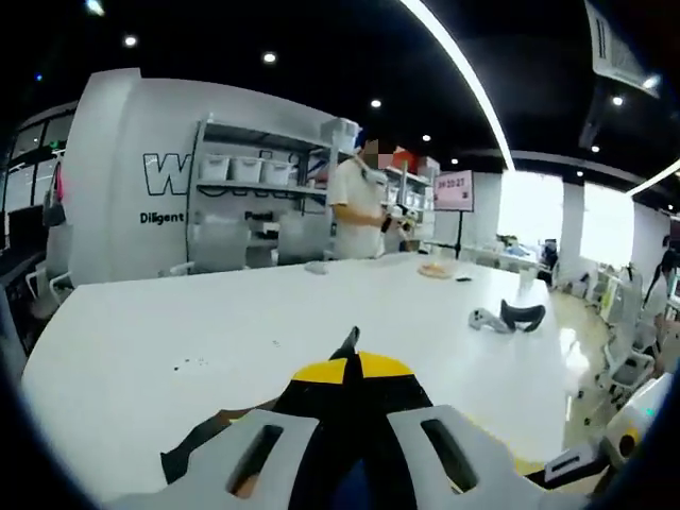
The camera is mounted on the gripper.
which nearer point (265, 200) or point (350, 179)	point (350, 179)
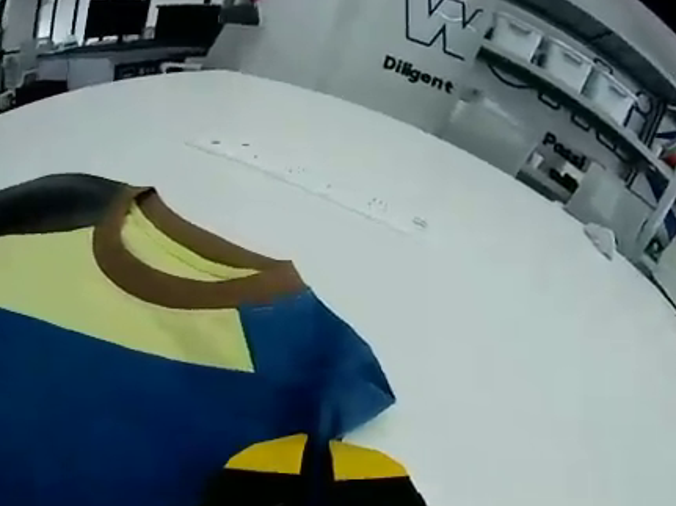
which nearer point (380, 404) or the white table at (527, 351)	point (380, 404)
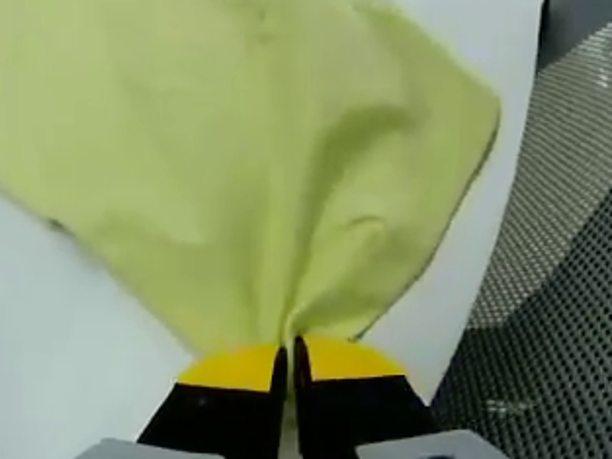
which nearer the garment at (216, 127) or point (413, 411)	point (413, 411)
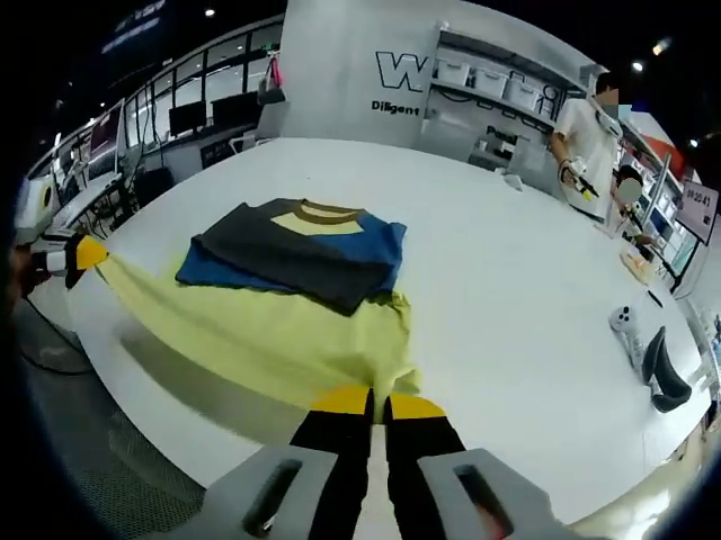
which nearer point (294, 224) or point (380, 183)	point (294, 224)
